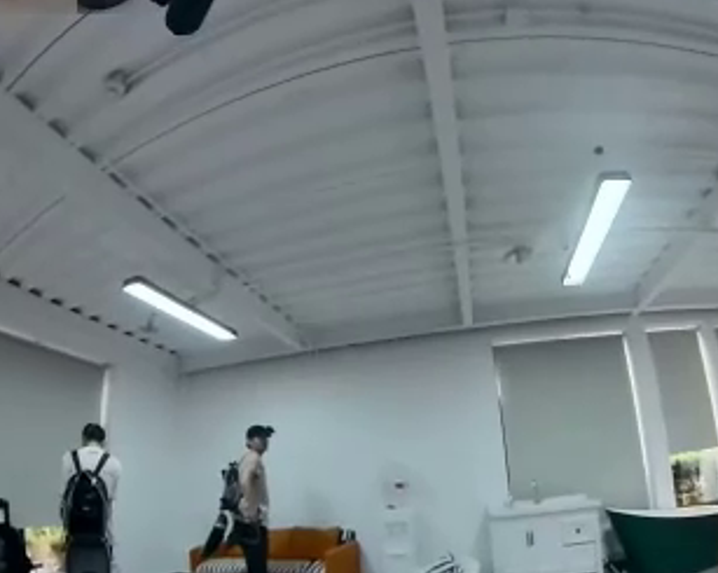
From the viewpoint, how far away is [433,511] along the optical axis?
9.387ft

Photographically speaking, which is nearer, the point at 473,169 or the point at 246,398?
the point at 473,169

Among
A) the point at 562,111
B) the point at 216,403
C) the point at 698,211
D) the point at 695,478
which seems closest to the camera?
the point at 562,111

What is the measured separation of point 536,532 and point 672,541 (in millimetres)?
1211

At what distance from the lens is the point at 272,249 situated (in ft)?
9.161

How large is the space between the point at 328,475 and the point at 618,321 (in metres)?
3.626

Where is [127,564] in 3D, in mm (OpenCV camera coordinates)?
(-2711, 2672, 2813)

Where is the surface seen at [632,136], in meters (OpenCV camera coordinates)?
(1.463, -0.976, 1.694)

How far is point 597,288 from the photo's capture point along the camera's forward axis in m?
3.161

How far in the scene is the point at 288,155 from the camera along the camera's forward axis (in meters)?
2.069

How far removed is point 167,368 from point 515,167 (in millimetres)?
4468

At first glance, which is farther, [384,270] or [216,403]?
[216,403]

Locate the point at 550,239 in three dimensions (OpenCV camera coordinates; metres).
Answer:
(1.465, -0.441, 2.594)

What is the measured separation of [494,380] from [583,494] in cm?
151.5

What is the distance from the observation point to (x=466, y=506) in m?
2.793

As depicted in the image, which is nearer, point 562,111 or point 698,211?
point 562,111

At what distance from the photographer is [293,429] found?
3.700 metres

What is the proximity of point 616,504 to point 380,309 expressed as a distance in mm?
3174

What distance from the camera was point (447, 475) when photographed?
2992 millimetres

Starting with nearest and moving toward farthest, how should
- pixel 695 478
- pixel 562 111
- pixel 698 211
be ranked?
pixel 562 111
pixel 698 211
pixel 695 478

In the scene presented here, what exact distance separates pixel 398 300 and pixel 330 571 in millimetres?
2599

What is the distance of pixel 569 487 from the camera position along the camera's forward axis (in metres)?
2.631

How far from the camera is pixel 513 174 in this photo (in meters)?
2.097
